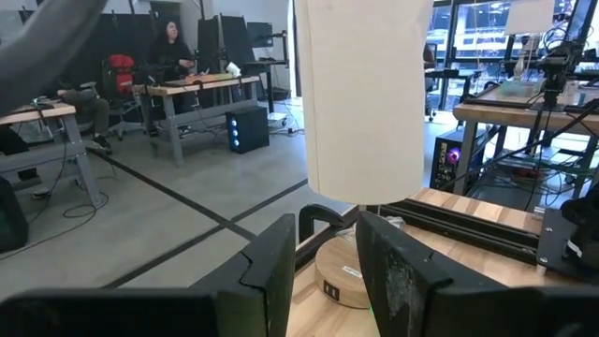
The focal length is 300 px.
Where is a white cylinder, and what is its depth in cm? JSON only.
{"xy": [360, 36], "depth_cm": 30.1}
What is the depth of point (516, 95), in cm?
173.8
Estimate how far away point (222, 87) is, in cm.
368.2
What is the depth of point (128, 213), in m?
2.44
